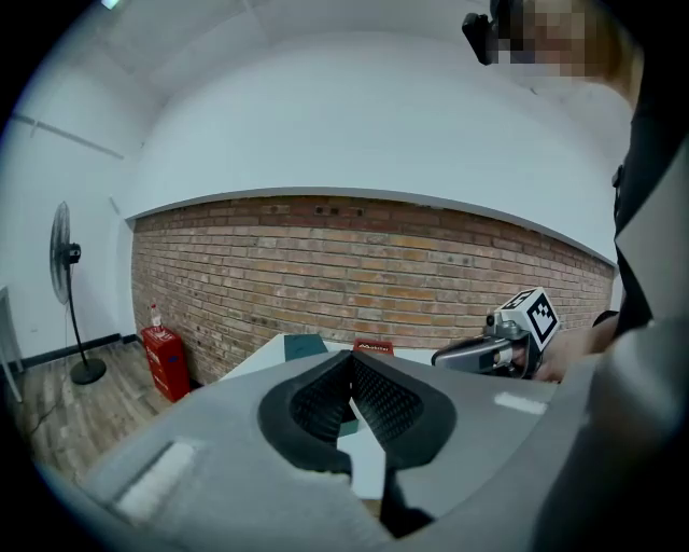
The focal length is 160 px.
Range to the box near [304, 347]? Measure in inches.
21.6 inches
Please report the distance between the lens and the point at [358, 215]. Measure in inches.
28.7 inches
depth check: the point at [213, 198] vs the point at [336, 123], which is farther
the point at [213, 198]
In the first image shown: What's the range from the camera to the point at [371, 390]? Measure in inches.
3.0 inches
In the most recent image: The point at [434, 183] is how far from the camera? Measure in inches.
21.6 inches
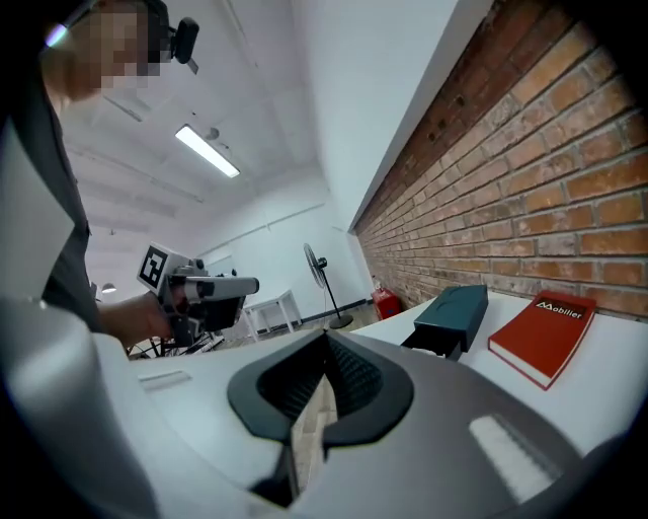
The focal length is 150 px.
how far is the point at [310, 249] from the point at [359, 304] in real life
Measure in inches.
58.8 inches
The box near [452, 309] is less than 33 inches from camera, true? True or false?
true
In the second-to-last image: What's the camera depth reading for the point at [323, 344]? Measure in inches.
23.1 inches
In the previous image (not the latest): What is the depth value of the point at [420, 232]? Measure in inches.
27.6 inches
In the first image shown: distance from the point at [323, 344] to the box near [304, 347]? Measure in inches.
3.0 inches
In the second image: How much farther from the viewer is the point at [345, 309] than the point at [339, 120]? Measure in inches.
77.5 inches
